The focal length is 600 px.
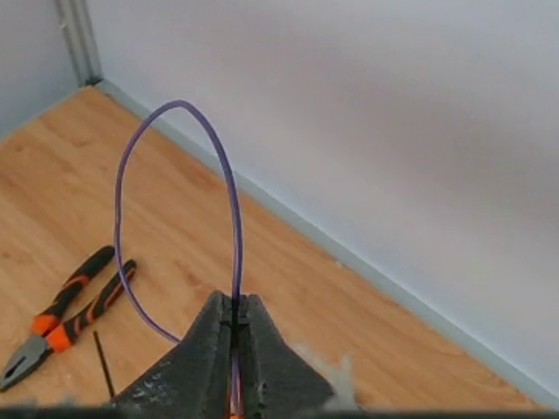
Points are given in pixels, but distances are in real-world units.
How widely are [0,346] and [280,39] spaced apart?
0.44 m

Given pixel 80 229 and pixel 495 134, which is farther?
pixel 80 229

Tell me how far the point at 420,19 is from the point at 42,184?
0.53 metres

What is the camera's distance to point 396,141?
57.0 centimetres

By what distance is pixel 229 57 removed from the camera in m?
0.67

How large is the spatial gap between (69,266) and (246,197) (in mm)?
236

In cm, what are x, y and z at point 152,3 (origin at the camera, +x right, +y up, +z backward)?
(-15.2, 24.6, -71.3)

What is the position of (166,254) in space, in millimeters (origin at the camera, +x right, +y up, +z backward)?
(-137, -54, -714)

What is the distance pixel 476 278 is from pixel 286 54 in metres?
0.29

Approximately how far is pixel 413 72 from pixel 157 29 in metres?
0.37

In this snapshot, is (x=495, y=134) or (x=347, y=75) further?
(x=347, y=75)

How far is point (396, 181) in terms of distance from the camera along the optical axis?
23.74 inches

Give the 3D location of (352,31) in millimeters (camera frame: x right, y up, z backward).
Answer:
(62, 154, -527)

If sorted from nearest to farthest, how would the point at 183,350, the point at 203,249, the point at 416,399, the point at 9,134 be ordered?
the point at 183,350, the point at 416,399, the point at 203,249, the point at 9,134

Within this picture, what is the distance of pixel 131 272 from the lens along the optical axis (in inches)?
26.88

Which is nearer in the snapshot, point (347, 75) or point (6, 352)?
point (347, 75)

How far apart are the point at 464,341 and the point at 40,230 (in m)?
0.52

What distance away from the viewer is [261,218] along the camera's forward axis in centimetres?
75.3

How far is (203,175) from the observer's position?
796mm

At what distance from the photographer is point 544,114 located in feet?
1.48

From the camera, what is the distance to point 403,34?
494mm

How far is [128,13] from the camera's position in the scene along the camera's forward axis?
2.505 ft

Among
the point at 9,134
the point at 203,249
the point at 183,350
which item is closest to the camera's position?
the point at 183,350
